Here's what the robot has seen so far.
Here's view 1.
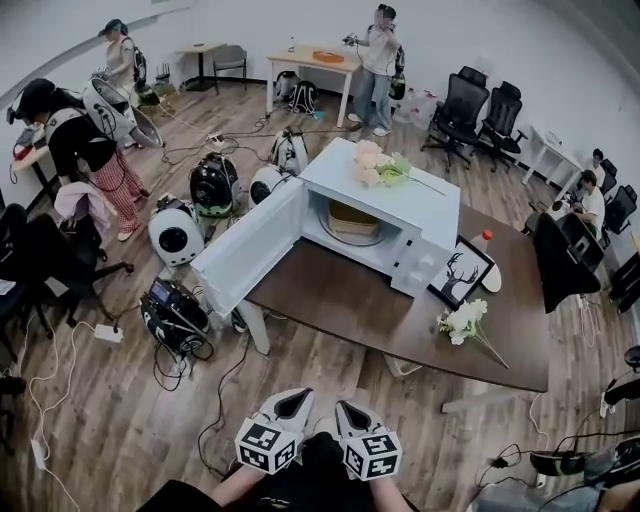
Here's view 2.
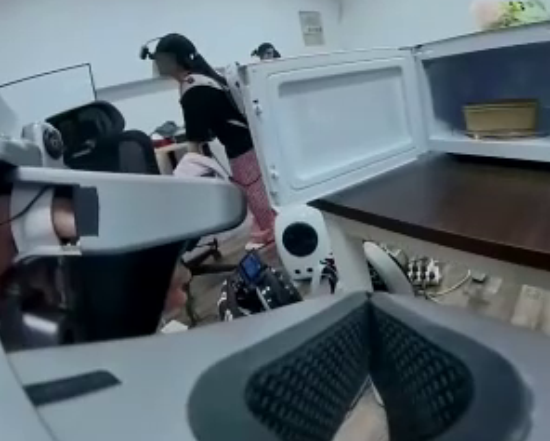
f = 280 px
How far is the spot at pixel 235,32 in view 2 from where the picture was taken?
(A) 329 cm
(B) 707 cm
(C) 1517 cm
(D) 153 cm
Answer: (A)
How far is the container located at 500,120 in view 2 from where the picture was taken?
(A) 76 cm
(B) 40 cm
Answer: (B)
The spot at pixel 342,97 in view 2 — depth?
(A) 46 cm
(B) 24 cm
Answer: (A)
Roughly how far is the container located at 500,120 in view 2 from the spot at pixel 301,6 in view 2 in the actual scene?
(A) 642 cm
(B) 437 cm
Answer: (B)
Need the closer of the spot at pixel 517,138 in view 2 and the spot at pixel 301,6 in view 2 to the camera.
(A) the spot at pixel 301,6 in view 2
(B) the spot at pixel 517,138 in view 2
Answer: (B)
